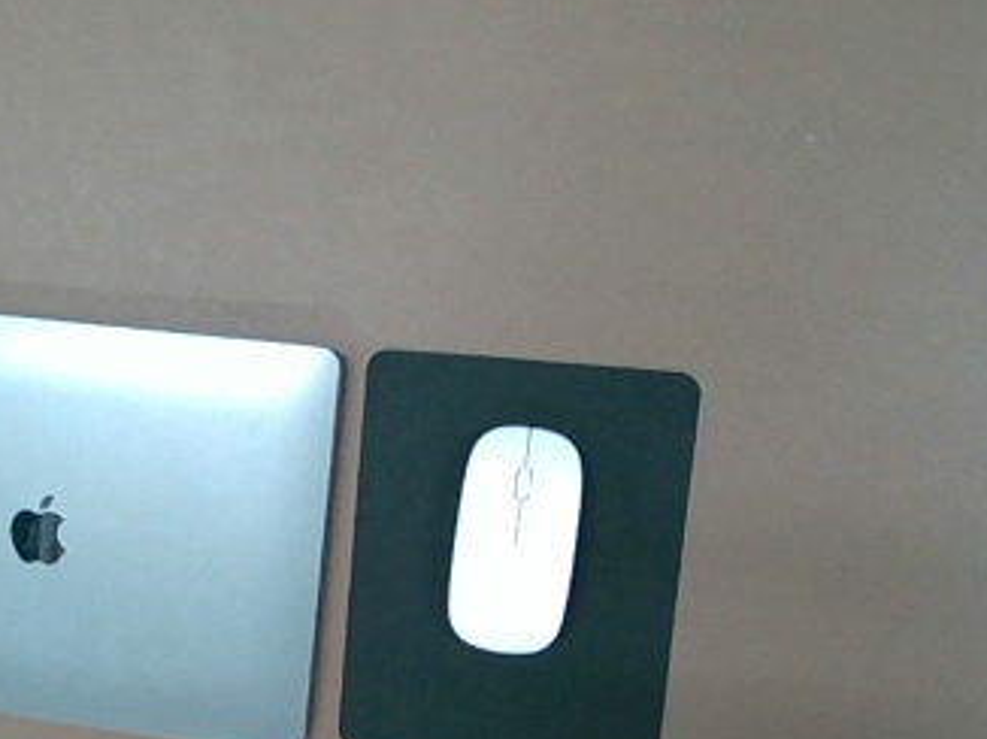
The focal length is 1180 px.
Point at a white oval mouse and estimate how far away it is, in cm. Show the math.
Position in the image: (510, 540)
Edge pixels: (502, 653), (530, 428)
Size in pixels = √((530 - 502)² + (653 - 428)²) = 227 px
Real size ≈ 11.4 cm
Depth = focal length · real size / size in pixels = 1180 · 11.4 / 227 = 59.3 cm
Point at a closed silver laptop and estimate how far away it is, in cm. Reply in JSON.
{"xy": [40, 528], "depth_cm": 61.3}
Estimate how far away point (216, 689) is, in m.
0.61
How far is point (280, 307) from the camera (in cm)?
59.0
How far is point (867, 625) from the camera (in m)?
0.57
